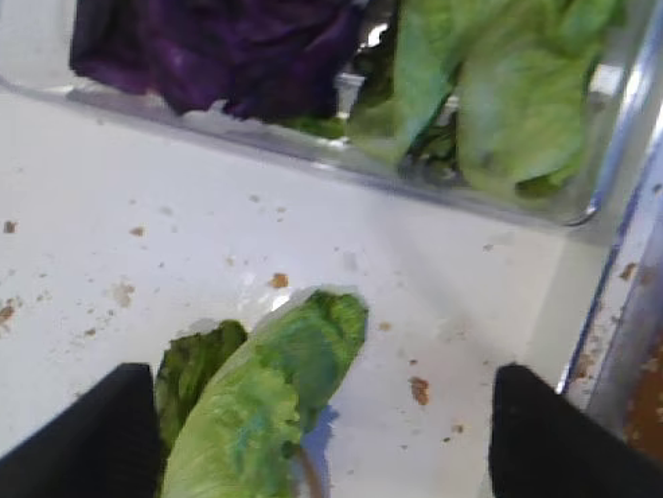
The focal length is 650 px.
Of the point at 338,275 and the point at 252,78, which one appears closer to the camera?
the point at 252,78

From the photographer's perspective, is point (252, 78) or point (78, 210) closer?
point (252, 78)

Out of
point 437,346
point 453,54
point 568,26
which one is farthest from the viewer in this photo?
point 437,346

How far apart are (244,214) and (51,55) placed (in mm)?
93

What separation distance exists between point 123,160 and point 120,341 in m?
0.072

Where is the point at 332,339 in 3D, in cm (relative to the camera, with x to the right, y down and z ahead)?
(0.0, 3.3, 23.9)

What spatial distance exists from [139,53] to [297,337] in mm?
113

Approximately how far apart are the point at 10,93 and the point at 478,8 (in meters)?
0.176

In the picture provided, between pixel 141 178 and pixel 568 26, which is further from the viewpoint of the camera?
pixel 141 178

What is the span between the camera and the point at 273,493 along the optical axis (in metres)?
0.222

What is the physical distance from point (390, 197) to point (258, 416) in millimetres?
88

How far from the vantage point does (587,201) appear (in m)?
0.225

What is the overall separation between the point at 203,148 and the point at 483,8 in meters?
0.109

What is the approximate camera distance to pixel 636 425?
0.184m

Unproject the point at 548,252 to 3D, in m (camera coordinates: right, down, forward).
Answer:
(0.076, 0.001, 0.231)

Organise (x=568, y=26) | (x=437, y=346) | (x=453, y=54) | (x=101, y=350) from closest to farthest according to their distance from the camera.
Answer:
(x=568, y=26)
(x=453, y=54)
(x=437, y=346)
(x=101, y=350)

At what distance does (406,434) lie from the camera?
25.2 centimetres

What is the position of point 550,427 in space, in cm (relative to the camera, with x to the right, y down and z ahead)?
(3.1, 2.5, 9.4)

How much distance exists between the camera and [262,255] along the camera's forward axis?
0.247 meters

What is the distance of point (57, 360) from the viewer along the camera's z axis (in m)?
0.270

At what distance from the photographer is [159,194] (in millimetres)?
249

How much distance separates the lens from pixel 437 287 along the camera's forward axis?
23.9 cm

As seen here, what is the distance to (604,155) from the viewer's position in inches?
8.71
